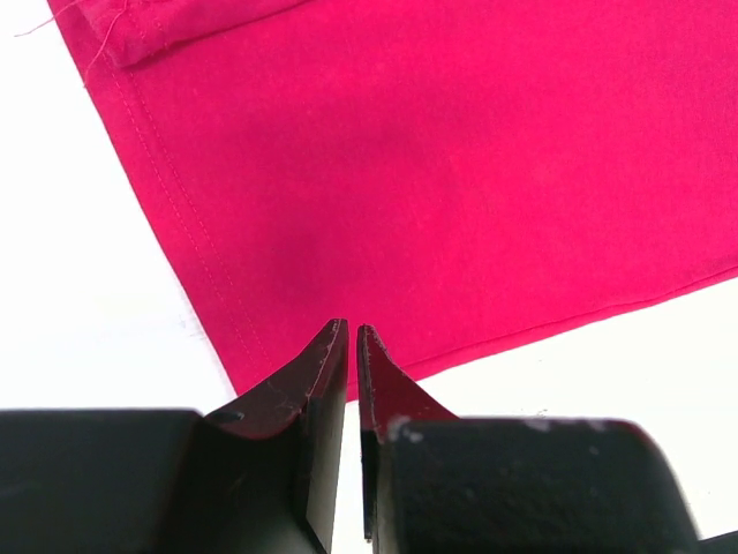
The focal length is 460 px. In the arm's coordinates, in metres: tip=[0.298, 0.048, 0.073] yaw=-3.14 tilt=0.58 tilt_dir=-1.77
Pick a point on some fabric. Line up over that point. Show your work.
Fabric: pixel (473, 178)
Going straight down, the gripper lands at: (340, 279)
Gap right in the picture: about 0.058 m
Gap up in the picture: about 0.044 m
Picture right, in the arm's axes = (cos(yaw), sin(yaw)) = (cos(-3.14), sin(-3.14)) = (-1.000, -0.002)
Picture up, in the arm's axes = (-sin(yaw), cos(yaw)) = (0.002, -1.000)
Move = gap right * picture right + gap up * picture up = 0.058 * (-1.000, -0.002) + 0.044 * (0.002, -1.000) = (-0.058, -0.044) m
Goal = tip + move = (0.298, 0.048) + (-0.058, -0.044) = (0.240, 0.004) m
Length of the move = sqrt((-0.058)^2 + (-0.044)^2) = 0.073 m
Lined up to begin with (within 0.02 m)? 0.073 >= 0.02, so no
